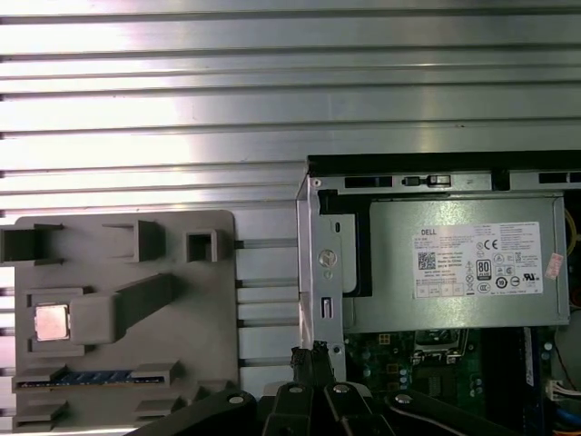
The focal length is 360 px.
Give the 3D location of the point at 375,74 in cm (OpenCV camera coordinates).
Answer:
(9.0, -15.7, 37.5)

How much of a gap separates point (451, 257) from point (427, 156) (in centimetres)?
6.1

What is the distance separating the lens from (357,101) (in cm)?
37.4

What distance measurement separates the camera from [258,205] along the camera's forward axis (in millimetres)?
369

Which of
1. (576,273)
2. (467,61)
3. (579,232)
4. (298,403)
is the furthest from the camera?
(467,61)

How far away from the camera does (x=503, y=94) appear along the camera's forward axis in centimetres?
37.6

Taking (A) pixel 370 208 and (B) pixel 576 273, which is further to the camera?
(B) pixel 576 273

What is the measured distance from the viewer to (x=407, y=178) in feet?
0.661

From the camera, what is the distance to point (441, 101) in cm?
37.5

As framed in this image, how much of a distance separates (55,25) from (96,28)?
4.3 centimetres

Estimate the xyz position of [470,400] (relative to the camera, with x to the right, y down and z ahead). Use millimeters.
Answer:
(178, 172, 349)

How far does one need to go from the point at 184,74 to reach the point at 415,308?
12.58 inches

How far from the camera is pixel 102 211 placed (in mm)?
367

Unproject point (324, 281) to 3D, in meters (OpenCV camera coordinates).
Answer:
(0.019, 0.031, 0.196)

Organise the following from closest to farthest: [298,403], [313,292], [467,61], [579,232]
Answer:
[298,403] → [313,292] → [579,232] → [467,61]

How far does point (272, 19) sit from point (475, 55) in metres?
0.217

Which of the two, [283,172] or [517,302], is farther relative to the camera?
[283,172]

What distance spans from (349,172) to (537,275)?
0.130 m

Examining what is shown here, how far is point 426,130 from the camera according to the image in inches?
14.73

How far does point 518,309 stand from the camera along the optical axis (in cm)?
21.1

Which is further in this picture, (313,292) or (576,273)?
(576,273)

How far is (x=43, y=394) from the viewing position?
35.1 centimetres

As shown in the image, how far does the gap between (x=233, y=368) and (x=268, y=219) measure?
0.153 m
